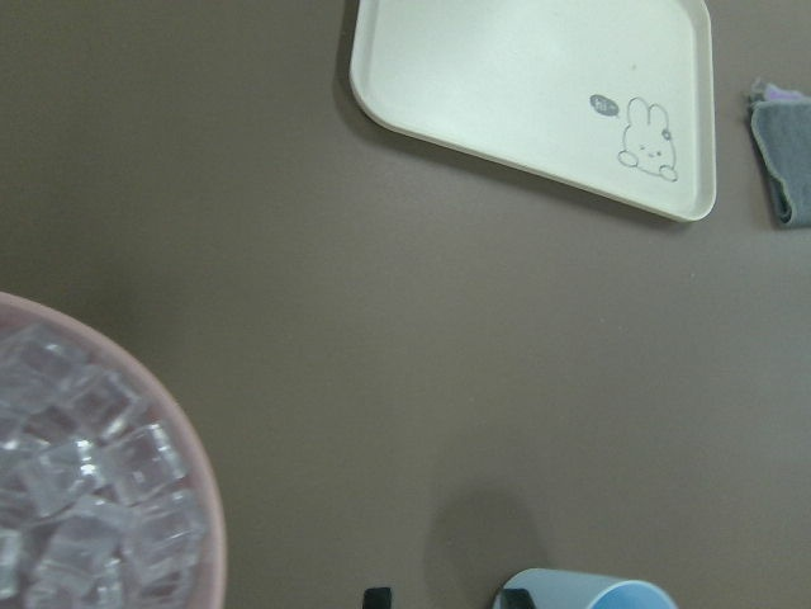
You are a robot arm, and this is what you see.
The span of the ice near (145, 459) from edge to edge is 2.4 centimetres.
